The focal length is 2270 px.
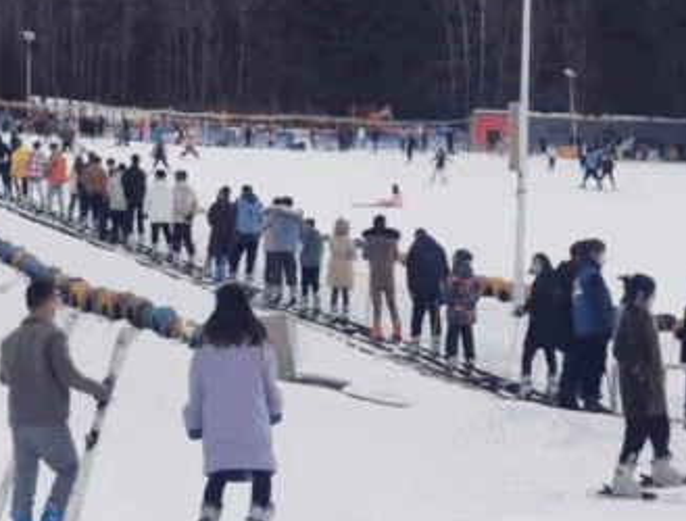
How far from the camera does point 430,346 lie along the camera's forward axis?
80.1 feet

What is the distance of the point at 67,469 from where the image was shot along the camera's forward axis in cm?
1134

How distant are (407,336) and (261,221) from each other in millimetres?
3915

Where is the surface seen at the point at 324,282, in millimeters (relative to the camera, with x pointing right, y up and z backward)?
(-232, -272, -28207)

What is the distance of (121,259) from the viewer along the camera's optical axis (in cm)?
3163

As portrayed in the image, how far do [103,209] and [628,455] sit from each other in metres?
22.9

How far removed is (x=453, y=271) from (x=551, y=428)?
15.4 ft

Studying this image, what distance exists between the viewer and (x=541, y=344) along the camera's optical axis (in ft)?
64.7

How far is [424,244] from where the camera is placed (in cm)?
2380

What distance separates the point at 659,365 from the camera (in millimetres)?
13680

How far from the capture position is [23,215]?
130ft

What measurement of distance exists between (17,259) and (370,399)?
9279 mm

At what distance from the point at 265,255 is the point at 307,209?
86.3ft

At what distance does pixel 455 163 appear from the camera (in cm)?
7955

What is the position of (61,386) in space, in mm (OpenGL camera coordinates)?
(-1375, -617, -11179)

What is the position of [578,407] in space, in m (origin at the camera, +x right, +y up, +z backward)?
(1.97, -1.23, -18.90)

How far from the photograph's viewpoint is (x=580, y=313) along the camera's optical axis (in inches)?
707
